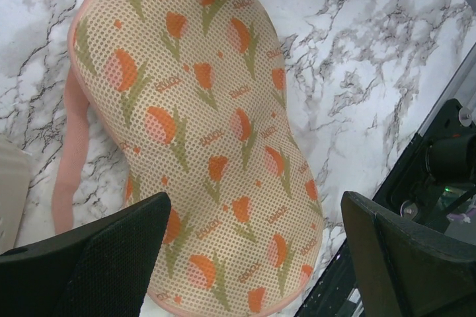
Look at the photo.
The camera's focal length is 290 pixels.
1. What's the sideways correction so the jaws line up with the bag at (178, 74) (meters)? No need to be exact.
0.06 m to the left.
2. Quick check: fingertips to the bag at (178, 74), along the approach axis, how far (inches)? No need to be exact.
5 in.
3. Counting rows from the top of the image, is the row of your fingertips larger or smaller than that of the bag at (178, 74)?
Larger.
